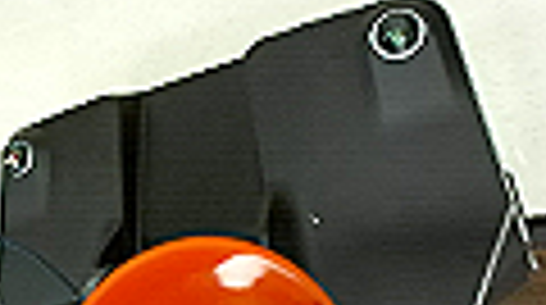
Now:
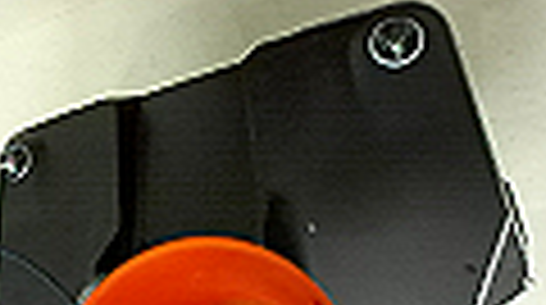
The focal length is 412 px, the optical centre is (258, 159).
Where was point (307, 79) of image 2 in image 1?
[308, 74]
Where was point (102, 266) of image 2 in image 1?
[107, 257]
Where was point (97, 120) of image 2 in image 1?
[100, 116]
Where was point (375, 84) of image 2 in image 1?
[376, 77]
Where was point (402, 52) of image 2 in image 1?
[403, 43]
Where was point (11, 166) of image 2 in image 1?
[15, 161]
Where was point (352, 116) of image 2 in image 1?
[354, 110]
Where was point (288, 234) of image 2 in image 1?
[292, 226]
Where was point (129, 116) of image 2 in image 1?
[132, 111]
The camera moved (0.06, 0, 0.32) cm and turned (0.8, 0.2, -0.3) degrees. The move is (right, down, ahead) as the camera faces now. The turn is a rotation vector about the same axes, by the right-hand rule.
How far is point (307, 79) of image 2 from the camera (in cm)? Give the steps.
In image 1: (308, 74)
Lens distortion: small
Corrected for the turn = (308, 74) rotated by (-0.8, -0.2, 0.3) degrees = (307, 80)
Parallax in y = 80 − 79 = 1 px, too small to triangulate
Depth ≈ 46.4 cm
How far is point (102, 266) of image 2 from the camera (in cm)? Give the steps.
In image 1: (107, 257)
Lens distortion: small
Corrected for the turn = (107, 257) rotated by (-0.8, -0.2, 0.3) degrees = (104, 262)
Parallax in y = 262 − 266 = -4 px, too small to triangulate
Depth ≈ 49.3 cm
